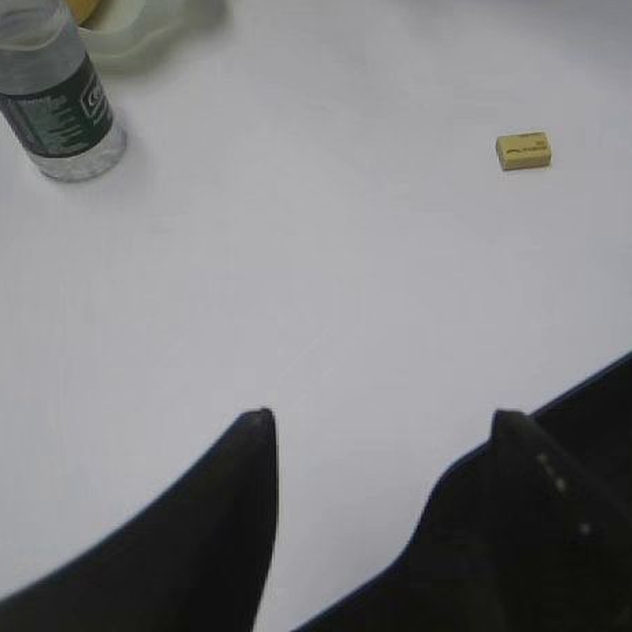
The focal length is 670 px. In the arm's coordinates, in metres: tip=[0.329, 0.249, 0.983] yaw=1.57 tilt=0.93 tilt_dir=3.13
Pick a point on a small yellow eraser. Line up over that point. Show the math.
Small yellow eraser: pixel (528, 150)
Spot straight below the gripper: (366, 618)
Offset right in the image ≈ 0.104 m
Offset up in the image ≈ 0.271 m
Image right, in the arm's axes = (cos(yaw), sin(yaw)) = (cos(1.57), sin(1.57)) = (0.001, 1.000)
Image up, in the arm's axes = (-sin(yaw), cos(yaw)) = (-1.000, 0.001)
Move = offset right × image right + offset up × image up = 0.104 × (0.001, 1.000) + 0.271 × (-1.000, 0.001) = (-0.271, 0.104) m
Target = tip + move = (0.329, 0.249) + (-0.271, 0.104) = (0.058, 0.353) m
Distance to move = √((-0.271)² + 0.104²) = 0.290 m
Lined up already (within 0.02 m)? 0.290 ≥ 0.02, so no
